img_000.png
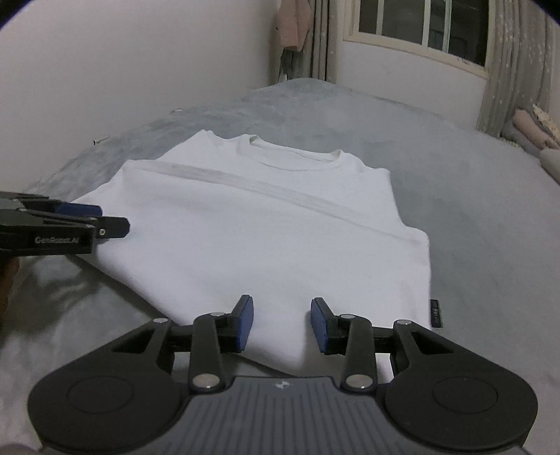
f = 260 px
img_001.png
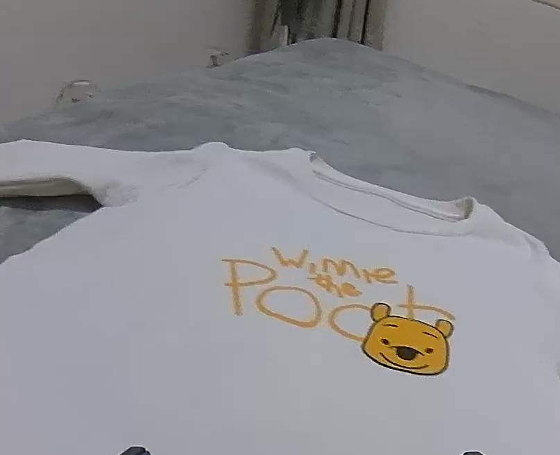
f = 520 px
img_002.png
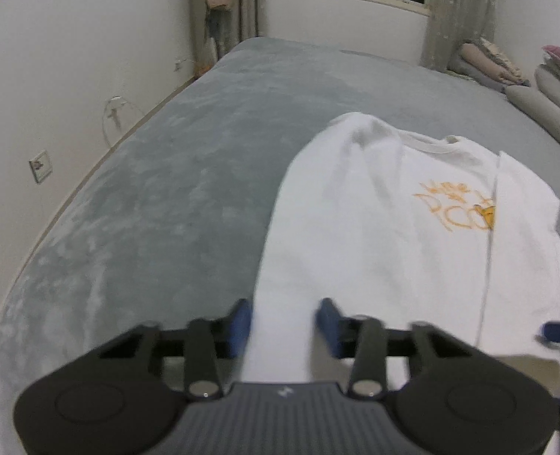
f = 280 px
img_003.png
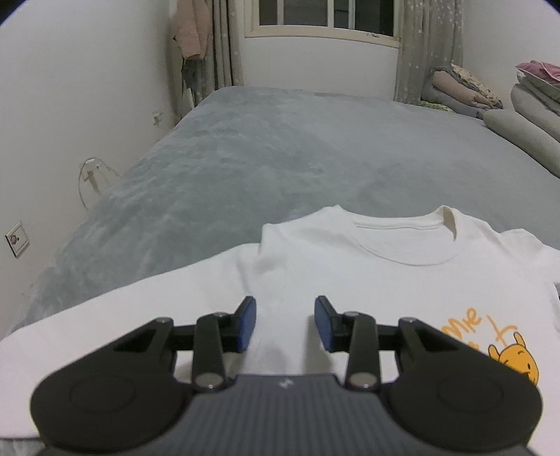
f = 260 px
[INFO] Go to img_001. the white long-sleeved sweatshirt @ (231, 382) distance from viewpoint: 8.4 in
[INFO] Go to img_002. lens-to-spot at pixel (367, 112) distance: 17.6 in
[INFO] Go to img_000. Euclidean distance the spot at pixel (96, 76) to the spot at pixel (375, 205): 49.0 in
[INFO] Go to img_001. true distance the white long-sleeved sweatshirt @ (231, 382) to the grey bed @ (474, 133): 26.9 in
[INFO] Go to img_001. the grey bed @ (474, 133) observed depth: 30.3 in
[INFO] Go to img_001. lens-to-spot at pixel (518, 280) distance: 13.1 in
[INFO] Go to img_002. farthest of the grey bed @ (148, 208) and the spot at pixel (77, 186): the spot at pixel (77, 186)
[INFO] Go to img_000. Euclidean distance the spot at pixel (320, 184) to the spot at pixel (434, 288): 7.0 in
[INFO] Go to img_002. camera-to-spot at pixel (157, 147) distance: 12.0 in
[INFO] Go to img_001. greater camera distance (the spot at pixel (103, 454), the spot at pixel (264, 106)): the spot at pixel (264, 106)
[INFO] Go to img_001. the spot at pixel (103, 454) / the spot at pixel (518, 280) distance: 11.4 in
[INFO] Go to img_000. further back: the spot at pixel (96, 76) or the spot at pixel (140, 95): the spot at pixel (140, 95)
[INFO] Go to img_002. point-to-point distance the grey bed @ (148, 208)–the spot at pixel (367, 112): 15.6 in
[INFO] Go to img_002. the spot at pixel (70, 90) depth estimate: 28.7 in
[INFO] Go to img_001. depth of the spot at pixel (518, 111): 43.4 in
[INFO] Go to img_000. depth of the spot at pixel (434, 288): 7.4 in
